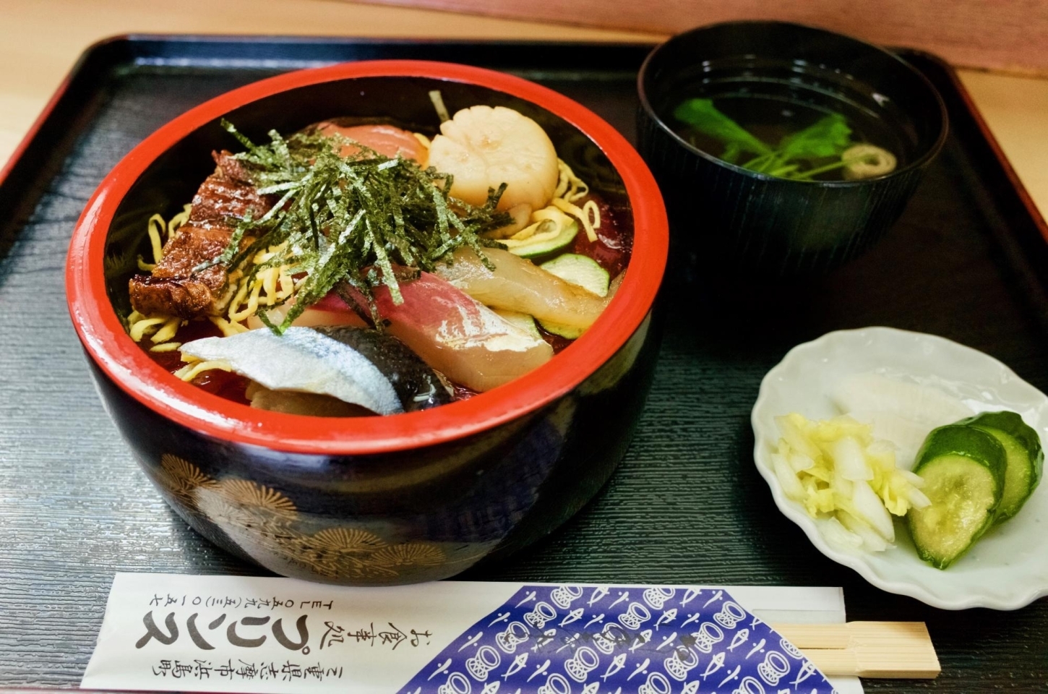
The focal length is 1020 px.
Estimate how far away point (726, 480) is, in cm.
33.2
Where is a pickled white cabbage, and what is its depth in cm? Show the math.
Position in the image: (845, 479)
Edges: (775, 421), (893, 528)
Size in pixels = sqrt((893 - 775)**2 + (528 - 421)**2) = 159 px
True size ~ 4.7 cm
Distance = focal length * true size / size in pixels = 1020 * 4.7 / 159 = 30.2 cm
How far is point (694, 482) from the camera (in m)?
0.332
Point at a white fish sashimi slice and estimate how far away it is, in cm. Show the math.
Position in the image: (301, 365)
Edges: (181, 346), (395, 392)
Size in pixels = sqrt((395 - 181)**2 + (392 - 346)**2) = 219 px
True size ~ 5.8 cm
Distance = focal length * true size / size in pixels = 1020 * 5.8 / 219 = 27.0 cm
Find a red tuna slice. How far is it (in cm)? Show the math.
Position in the image: (460, 333)
Edges: (374, 291), (531, 369)
Size in pixels = sqrt((531 - 374)**2 + (369 - 291)**2) = 175 px
True size ~ 5.0 cm
Distance = focal length * true size / size in pixels = 1020 * 5.0 / 175 = 29.1 cm
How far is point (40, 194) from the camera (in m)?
0.415
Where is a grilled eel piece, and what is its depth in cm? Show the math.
Position in the image: (199, 246)
Edges: (155, 314), (246, 170)
Size in pixels = sqrt((246 - 155)**2 + (314 - 170)**2) = 170 px
True size ~ 5.2 cm
Distance = focal length * true size / size in pixels = 1020 * 5.2 / 170 = 31.2 cm
